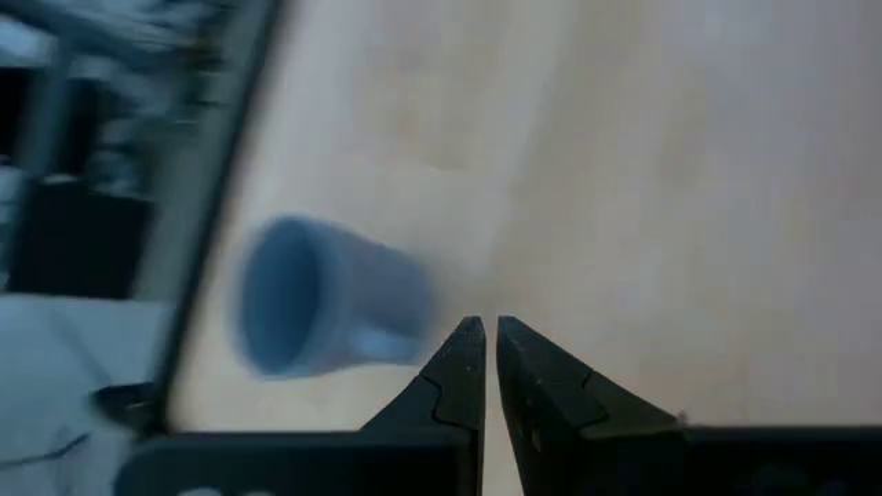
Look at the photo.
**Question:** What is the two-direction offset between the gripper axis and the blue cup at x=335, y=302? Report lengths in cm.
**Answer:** It's 6.2 centimeters to the left and 3.9 centimeters down in the gripper's frame.

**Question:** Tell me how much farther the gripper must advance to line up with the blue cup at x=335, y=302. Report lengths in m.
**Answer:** About 0.093 meters, forward only.

